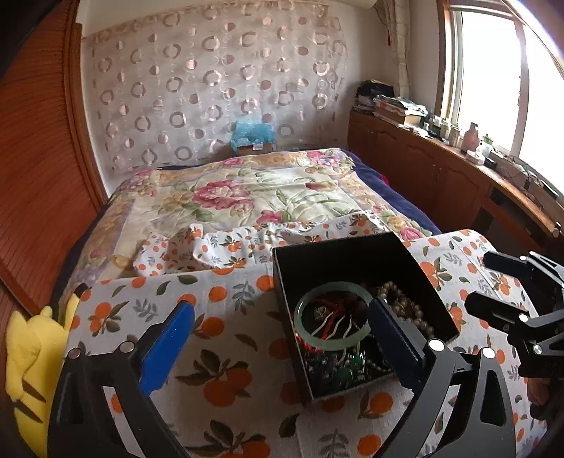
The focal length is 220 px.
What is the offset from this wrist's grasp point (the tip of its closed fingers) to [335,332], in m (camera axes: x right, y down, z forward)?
(0.047, 0.045, 0.041)

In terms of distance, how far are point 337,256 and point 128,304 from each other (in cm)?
23.6

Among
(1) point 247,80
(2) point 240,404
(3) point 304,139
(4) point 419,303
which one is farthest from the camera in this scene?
(3) point 304,139

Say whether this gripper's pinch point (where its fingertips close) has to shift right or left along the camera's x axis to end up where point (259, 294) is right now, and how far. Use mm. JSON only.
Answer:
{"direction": "left", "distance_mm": 23}

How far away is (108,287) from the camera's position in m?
0.208

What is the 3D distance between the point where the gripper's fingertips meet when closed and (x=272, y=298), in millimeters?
86

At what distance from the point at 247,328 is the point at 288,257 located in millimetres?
76

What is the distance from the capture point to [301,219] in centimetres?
77.7

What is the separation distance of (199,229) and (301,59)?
68.43 inches

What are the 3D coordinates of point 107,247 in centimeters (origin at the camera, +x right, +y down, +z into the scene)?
(-60.9, 2.8, 57.8)

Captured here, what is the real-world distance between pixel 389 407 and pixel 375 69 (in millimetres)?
2453

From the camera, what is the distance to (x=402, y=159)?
1.380 m

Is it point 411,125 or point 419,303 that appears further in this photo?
point 411,125

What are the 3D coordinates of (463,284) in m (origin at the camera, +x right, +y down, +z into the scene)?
(0.249, 0.062, 0.214)

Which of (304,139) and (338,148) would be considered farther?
(304,139)

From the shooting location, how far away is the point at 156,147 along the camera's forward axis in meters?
1.557

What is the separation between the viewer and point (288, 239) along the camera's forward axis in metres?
0.678

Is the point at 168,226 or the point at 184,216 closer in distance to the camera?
the point at 168,226

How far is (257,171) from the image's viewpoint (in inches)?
43.78

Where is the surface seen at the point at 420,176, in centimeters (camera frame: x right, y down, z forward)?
(97.8, -44.4, 125.4)

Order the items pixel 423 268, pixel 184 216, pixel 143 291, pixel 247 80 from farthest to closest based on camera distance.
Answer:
pixel 247 80, pixel 184 216, pixel 423 268, pixel 143 291

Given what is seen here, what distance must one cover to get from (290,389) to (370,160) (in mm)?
1988

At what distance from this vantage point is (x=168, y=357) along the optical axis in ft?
0.248

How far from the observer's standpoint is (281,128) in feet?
5.852

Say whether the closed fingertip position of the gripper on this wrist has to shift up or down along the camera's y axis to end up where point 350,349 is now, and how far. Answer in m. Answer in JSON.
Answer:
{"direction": "down", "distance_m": 0.052}

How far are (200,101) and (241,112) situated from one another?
0.381 metres

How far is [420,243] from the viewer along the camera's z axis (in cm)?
27.0
